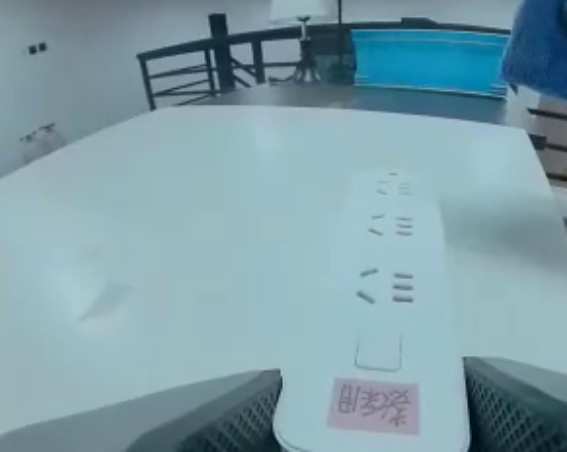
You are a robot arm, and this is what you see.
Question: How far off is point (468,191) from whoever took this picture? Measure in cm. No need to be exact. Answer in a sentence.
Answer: The camera sees point (468,191) at a depth of 20 centimetres.

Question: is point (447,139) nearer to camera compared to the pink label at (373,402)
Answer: Nope

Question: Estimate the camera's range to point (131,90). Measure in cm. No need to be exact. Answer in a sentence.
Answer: From the viewpoint of this photo, point (131,90) is 353 centimetres away.

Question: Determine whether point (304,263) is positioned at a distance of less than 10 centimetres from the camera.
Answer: Nope

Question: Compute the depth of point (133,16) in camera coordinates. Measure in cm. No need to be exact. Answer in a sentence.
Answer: Seen from the camera, point (133,16) lies at a depth of 317 centimetres.

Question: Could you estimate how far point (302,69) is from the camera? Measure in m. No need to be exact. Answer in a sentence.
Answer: Seen from the camera, point (302,69) lies at a depth of 0.87 metres.

